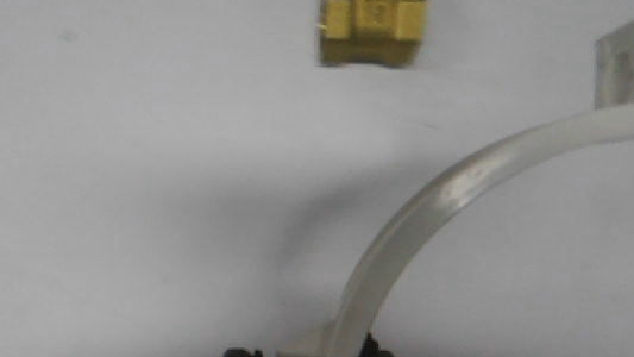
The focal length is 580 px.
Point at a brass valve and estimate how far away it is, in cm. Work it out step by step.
Position in the image: (364, 29)
Opposite edges: (320, 31), (424, 31)
Size in pixels = 424 - 320 = 104 px
True size ≈ 3.5 cm
Depth = focal length · true size / size in pixels = 580 · 3.5 / 104 = 19.5 cm
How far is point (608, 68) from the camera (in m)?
0.123
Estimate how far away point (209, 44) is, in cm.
21.5
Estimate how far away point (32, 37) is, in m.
0.210
